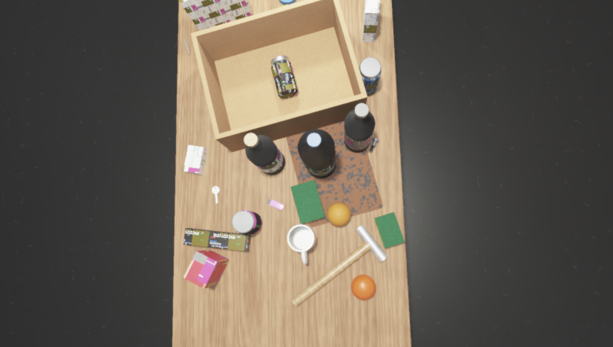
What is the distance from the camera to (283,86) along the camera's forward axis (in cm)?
122.4

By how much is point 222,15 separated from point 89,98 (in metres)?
1.224

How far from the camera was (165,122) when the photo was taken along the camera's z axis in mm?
2106

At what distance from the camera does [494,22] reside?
2042mm

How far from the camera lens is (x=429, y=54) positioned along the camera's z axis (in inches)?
80.54

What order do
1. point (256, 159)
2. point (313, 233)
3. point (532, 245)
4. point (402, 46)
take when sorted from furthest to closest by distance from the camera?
point (402, 46)
point (532, 245)
point (313, 233)
point (256, 159)

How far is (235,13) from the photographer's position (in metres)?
1.275

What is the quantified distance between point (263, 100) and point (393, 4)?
115.0cm

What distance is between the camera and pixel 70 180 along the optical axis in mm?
2104

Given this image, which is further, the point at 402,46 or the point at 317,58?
the point at 402,46

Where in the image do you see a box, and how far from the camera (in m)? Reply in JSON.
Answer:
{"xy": [216, 239], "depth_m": 1.204}

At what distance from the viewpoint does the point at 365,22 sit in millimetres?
1172

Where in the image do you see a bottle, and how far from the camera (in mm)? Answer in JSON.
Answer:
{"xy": [317, 153], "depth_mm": 975}

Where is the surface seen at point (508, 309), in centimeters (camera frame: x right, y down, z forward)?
(86.6, 58.5, 185.5)

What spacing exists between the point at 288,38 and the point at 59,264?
1583 millimetres

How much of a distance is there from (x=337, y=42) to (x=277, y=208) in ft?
1.717

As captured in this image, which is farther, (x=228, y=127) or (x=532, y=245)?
(x=532, y=245)

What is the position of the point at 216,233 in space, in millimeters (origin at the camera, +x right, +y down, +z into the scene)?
(-252, 168, 1207)

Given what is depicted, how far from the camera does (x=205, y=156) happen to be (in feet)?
4.179
